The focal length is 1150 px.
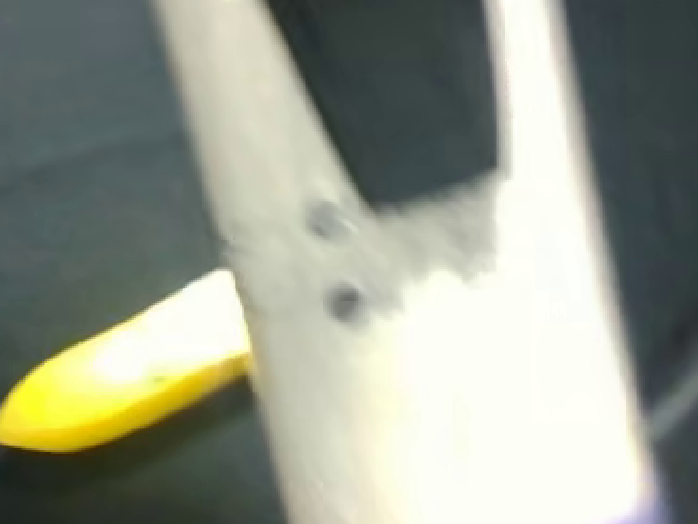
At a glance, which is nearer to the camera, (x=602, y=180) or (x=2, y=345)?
(x=2, y=345)

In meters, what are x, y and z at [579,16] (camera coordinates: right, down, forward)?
(0.105, -0.113, 0.541)

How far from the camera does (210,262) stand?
0.449 m

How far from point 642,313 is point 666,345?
1.7cm

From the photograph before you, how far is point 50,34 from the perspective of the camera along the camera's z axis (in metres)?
0.483

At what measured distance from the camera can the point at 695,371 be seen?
1.418 ft

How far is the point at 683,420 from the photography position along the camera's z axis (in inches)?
16.56

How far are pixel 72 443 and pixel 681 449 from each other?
21.3 centimetres

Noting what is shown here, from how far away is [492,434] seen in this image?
0.168 metres

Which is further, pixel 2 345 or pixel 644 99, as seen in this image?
pixel 644 99

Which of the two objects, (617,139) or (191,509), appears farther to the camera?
(617,139)

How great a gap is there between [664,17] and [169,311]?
28.5 centimetres

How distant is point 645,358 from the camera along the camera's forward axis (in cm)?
46.6

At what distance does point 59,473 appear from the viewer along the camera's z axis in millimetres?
401

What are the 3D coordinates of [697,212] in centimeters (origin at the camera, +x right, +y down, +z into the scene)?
(14.7, -2.1, 50.3)

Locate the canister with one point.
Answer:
(415, 330)

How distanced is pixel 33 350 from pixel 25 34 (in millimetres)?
143

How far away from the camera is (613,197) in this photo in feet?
1.634
